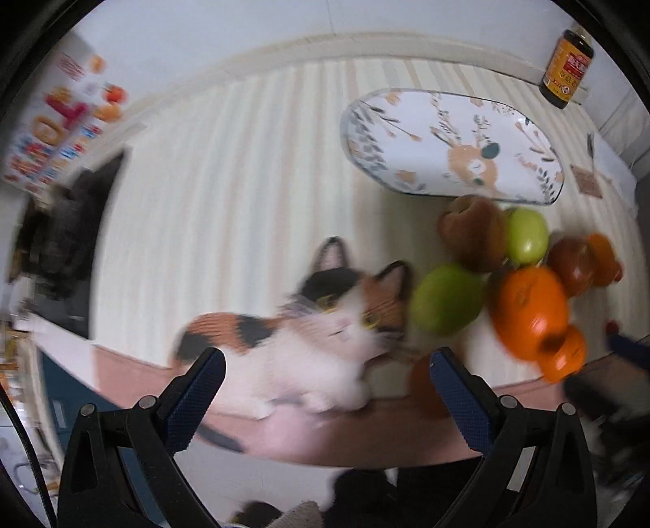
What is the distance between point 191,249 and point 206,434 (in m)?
0.193

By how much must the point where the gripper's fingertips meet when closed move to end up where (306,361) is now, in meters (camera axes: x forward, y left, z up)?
(0.063, 0.017, -0.034)

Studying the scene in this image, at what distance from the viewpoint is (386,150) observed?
208 mm

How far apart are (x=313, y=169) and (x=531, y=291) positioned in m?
0.209

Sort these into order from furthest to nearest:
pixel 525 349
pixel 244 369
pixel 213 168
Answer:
pixel 213 168
pixel 244 369
pixel 525 349

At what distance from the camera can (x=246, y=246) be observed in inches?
8.64

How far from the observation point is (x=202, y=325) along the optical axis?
0.701 feet

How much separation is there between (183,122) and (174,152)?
6.3 centimetres

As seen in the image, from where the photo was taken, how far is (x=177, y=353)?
0.702 feet

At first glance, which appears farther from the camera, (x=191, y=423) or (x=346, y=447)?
(x=346, y=447)

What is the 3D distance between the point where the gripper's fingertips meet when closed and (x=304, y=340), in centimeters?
7.1

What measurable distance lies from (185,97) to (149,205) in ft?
0.715

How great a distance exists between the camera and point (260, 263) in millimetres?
214

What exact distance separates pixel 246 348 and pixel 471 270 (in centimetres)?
19.0

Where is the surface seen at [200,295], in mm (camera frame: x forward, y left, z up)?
(219, 122, -19)

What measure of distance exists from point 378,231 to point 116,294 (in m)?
0.331

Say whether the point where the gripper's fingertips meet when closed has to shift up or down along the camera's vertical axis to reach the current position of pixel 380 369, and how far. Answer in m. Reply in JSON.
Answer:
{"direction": "down", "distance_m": 0.038}

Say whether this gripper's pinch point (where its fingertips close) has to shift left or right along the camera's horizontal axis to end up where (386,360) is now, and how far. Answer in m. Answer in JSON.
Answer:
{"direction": "right", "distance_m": 0.046}

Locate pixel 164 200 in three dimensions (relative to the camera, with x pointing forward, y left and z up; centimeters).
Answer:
(25.2, 20.2, 9.5)

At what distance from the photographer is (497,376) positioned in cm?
16.4

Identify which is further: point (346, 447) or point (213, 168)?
point (213, 168)

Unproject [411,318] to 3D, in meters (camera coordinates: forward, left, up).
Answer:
(0.186, -0.066, -0.033)

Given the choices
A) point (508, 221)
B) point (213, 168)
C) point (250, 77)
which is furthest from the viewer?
point (250, 77)

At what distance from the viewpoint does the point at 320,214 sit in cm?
21.3

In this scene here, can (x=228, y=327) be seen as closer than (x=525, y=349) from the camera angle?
No

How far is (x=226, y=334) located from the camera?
0.208 m

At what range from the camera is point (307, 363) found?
193 millimetres
